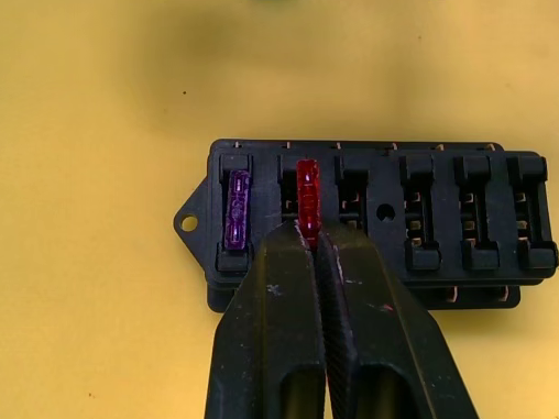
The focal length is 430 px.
Input: Find the distance between the spot at pixel (x=532, y=332) and the camera.
Output: 0.127m
Input: Find the distance between the spot at pixel (x=397, y=141) and the camera.
Output: 0.123m
Input: Find the distance between the spot at pixel (x=296, y=35) and the camera.
Output: 0.141m
Input: Find the distance between the spot at pixel (x=145, y=74) and the camera.
Output: 0.133m
Input: Find the distance between the spot at pixel (x=102, y=304) and the camera.
Output: 0.120m
